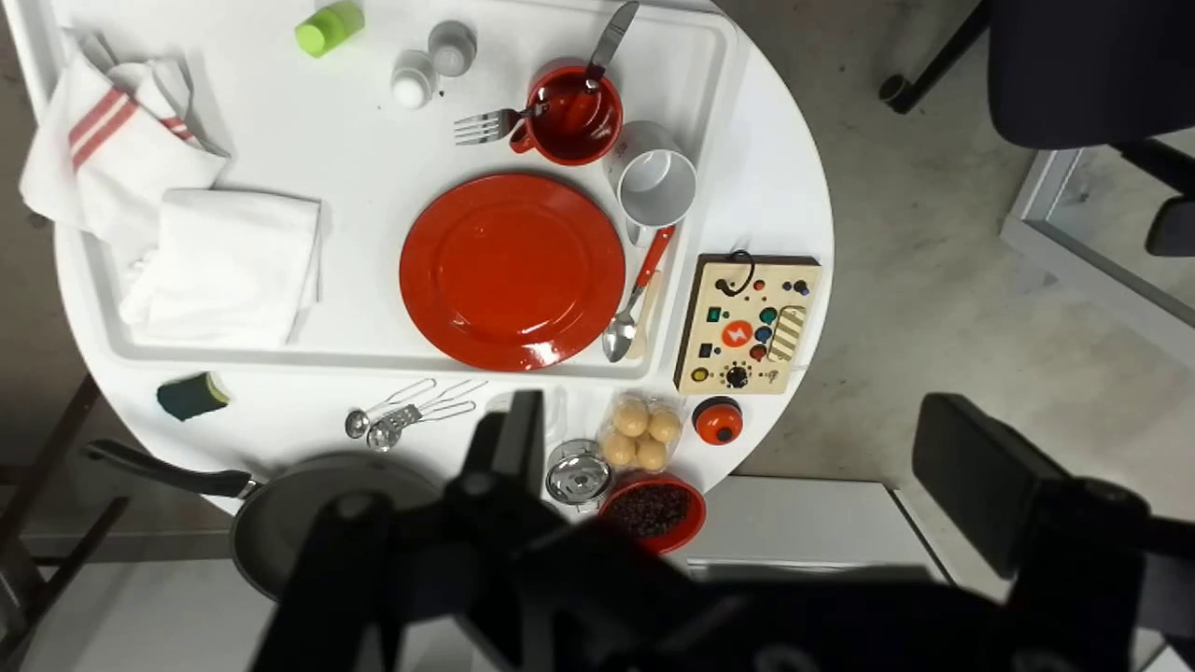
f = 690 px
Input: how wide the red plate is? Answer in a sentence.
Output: I'd estimate 0.251 metres.
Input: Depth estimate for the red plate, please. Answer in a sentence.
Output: The depth is 0.786 metres.
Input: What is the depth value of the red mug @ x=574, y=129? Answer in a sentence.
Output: That's 0.674 metres.
